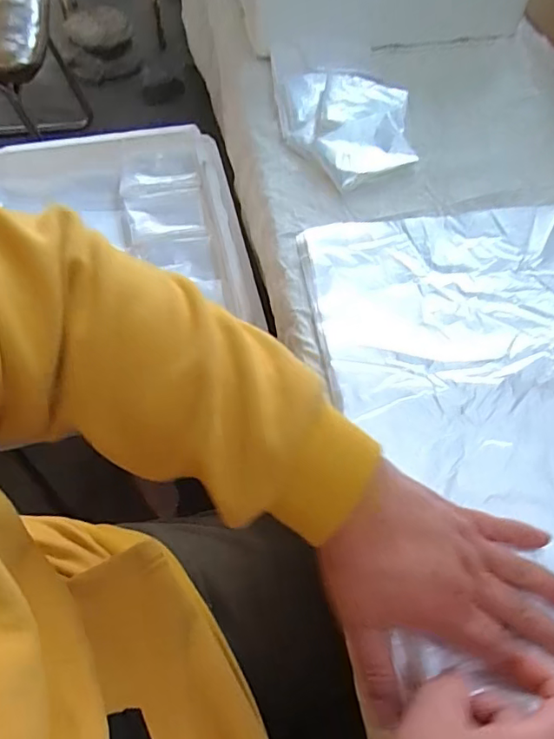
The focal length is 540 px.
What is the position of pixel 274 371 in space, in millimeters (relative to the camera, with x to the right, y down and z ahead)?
(-1, 2, 292)

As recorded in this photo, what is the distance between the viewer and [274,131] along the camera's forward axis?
56.1 cm

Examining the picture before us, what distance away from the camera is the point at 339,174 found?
51.8 centimetres

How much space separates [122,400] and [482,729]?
0.230m

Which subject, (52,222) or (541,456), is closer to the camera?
(52,222)

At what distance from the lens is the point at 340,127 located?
53.9 centimetres

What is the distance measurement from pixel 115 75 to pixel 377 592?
1613 millimetres

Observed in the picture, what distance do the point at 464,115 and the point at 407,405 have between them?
0.341 meters

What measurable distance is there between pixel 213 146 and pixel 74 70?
1.053 metres

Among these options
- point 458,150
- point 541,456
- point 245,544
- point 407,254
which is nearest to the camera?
point 541,456

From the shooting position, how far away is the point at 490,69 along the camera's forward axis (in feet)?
2.045

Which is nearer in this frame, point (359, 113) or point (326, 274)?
point (326, 274)

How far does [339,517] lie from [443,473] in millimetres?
123

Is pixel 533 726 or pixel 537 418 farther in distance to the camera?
pixel 537 418

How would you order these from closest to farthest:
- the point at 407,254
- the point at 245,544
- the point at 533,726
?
the point at 533,726
the point at 245,544
the point at 407,254

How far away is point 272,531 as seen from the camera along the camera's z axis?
0.433m

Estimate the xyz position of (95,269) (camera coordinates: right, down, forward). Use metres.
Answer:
(-0.092, -0.050, 0.277)

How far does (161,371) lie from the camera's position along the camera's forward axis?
275mm

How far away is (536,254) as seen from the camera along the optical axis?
0.479 metres

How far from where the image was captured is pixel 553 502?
370 millimetres

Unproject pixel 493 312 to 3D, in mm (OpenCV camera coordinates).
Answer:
(179, -46, 447)

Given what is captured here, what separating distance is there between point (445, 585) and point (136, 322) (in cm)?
22.4

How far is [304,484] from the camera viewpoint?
0.920 ft
